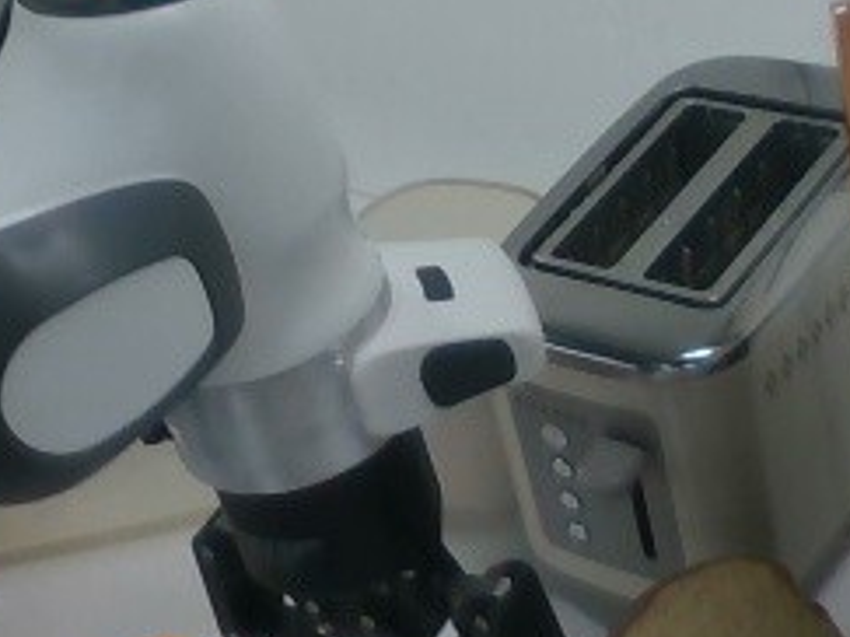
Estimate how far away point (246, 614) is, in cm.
81.5
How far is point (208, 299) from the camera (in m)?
0.62
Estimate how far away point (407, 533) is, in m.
0.73
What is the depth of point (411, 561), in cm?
72.9
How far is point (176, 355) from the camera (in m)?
0.62
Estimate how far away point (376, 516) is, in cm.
71.4
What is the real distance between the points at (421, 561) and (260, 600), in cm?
11.8
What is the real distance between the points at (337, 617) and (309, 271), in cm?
17.2
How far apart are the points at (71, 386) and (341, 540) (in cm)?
14.9
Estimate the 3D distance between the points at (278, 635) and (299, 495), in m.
0.11
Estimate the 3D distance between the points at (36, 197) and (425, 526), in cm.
20.7
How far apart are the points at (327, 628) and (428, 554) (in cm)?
7.0
